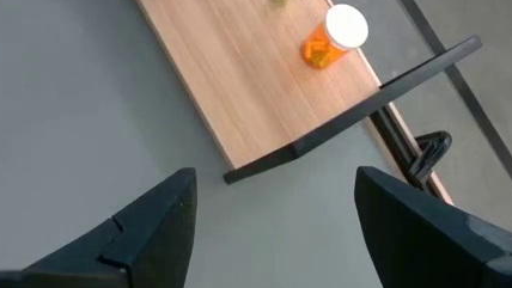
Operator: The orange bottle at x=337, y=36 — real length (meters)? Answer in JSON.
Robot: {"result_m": 0.073}
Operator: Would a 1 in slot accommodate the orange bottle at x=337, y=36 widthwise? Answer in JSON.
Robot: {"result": false}
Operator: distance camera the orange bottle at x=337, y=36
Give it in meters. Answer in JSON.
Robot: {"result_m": 0.361}
